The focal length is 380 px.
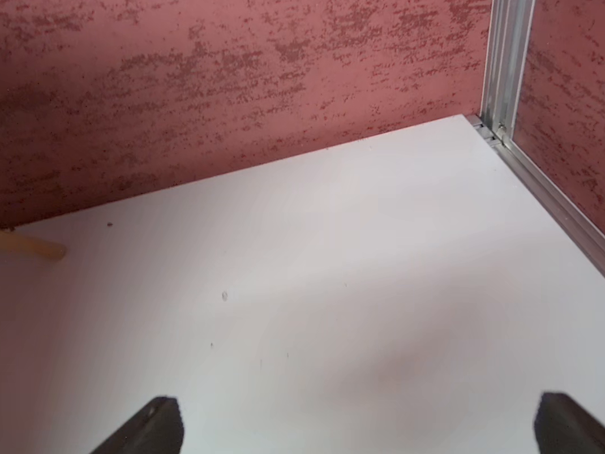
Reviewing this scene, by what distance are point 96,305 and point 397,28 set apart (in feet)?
1.315

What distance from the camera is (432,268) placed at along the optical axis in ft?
1.052

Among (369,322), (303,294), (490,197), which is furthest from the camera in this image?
(490,197)

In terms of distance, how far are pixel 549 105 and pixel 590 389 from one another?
28.9 cm

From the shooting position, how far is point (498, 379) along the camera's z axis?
251 mm

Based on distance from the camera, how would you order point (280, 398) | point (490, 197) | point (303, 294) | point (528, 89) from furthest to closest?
point (528, 89)
point (490, 197)
point (303, 294)
point (280, 398)

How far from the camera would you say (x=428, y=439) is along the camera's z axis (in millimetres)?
240

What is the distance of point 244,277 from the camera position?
0.363 metres

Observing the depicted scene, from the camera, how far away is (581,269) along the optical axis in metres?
0.285

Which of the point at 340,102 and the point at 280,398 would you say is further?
the point at 340,102

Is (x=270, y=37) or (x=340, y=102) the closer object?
(x=270, y=37)

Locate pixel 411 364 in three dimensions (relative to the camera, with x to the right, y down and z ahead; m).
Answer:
(0.080, 0.092, 0.273)

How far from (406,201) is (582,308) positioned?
0.578 ft

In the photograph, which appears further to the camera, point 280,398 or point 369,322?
point 369,322

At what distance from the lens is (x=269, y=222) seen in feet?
1.326

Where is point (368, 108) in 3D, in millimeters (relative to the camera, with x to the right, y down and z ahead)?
(85, -139, 464)

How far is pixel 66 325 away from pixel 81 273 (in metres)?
0.057

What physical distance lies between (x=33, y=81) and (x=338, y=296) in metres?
0.353

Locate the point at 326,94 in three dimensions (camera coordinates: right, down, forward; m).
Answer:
(0.031, -0.148, 0.445)

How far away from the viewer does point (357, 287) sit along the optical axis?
32.6cm

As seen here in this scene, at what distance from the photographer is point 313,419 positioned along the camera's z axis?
26.6 cm

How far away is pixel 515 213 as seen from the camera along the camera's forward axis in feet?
1.111

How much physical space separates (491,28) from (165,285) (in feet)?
1.452
